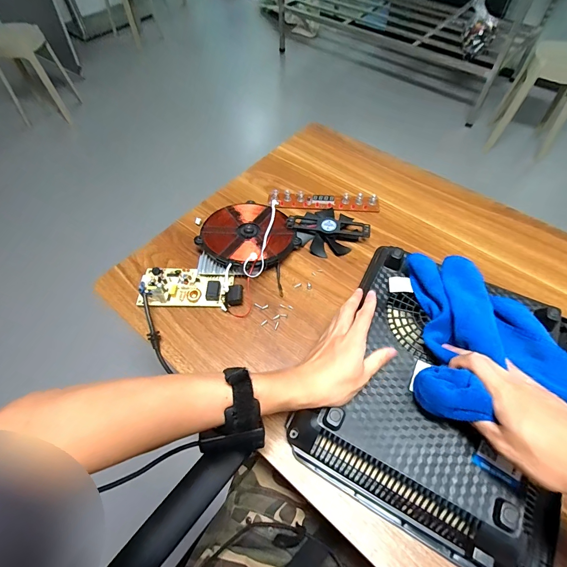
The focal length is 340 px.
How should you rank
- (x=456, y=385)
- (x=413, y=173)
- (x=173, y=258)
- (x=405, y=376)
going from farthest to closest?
1. (x=413, y=173)
2. (x=173, y=258)
3. (x=405, y=376)
4. (x=456, y=385)

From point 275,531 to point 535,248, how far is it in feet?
2.006

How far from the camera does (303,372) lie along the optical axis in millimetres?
367

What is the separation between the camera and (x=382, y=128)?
2426 millimetres

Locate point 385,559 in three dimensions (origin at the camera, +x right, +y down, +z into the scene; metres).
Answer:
(0.106, 0.288, 0.357)

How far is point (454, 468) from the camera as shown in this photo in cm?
35.2

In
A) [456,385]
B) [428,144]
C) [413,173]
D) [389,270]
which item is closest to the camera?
[456,385]

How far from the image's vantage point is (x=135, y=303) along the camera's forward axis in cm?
51.7

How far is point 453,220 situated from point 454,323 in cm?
28.0

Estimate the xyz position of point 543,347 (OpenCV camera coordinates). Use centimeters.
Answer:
(29.5, 7.2, 38.5)

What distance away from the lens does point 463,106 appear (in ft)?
6.691

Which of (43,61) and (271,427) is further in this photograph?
(43,61)

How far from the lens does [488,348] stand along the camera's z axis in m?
0.370

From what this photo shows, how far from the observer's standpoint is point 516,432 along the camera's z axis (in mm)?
300

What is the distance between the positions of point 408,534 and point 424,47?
8.067 ft

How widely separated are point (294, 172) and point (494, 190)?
74.38 inches

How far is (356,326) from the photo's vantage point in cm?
40.5

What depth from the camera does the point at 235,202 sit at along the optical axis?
2.051 feet

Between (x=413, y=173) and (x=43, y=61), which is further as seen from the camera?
(x=43, y=61)

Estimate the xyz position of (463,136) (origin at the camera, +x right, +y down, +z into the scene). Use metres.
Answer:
(1.116, -0.914, 2.077)

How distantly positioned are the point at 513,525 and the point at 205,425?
30.3 cm

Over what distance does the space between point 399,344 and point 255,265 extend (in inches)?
9.27
